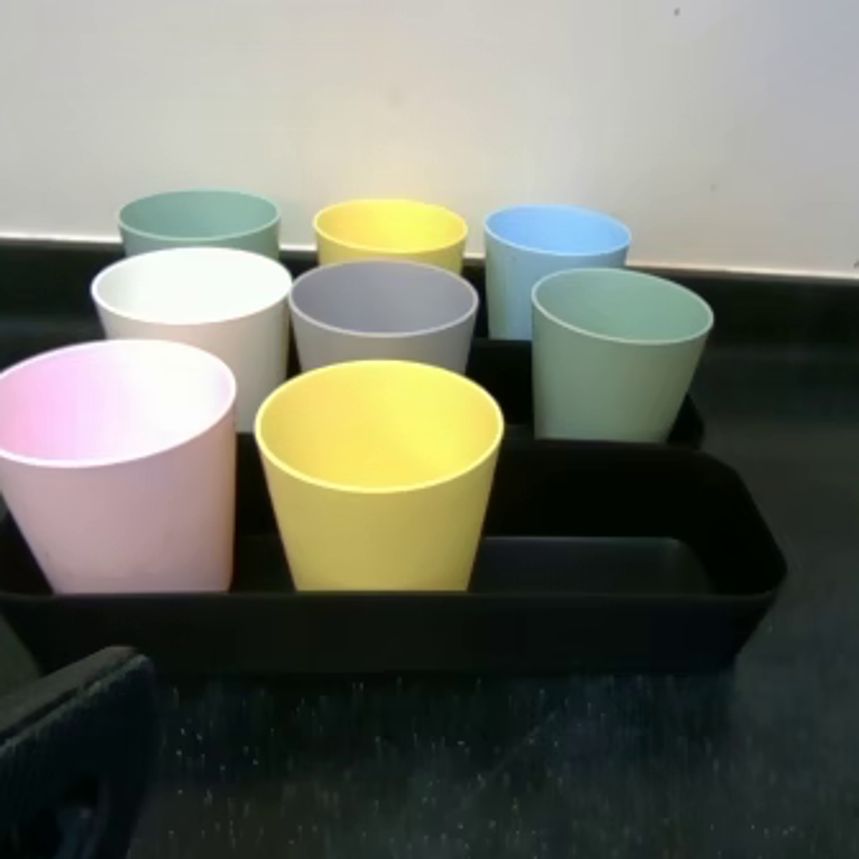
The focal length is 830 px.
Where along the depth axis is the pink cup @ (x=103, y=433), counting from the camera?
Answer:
Roughly 29.0 centimeters
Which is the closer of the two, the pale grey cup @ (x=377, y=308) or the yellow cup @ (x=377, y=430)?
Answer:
The yellow cup
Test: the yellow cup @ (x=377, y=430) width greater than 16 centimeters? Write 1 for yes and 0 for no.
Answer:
0
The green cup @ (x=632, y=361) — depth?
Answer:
Roughly 34.6 centimeters
